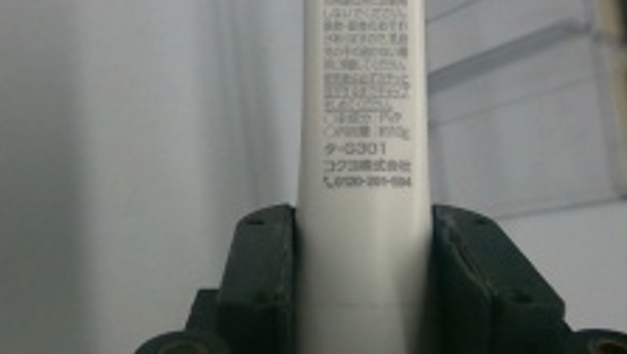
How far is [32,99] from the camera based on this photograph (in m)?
0.14

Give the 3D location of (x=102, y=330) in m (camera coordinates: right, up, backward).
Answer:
(-0.048, -0.035, -0.136)

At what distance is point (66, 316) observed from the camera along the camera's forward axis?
13.1cm

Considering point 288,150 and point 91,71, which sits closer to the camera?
point 91,71

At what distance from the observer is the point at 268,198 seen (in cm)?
17.4

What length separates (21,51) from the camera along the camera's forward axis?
5.47 inches

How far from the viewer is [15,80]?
13.7 cm

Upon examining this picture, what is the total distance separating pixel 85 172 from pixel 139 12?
0.153 ft

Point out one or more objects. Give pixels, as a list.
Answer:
- white glue stick [364,167]

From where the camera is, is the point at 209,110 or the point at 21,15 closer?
the point at 21,15

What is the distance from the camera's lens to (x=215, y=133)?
16.8 centimetres

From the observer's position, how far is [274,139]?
0.593 ft

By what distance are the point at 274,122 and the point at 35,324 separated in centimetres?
8.7

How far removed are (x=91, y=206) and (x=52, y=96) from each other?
0.03 m

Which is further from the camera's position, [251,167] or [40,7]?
[251,167]

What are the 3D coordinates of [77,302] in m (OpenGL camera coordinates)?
(-0.053, -0.028, -0.134)

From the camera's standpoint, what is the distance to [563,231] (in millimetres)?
277

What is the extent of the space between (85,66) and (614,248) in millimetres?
266
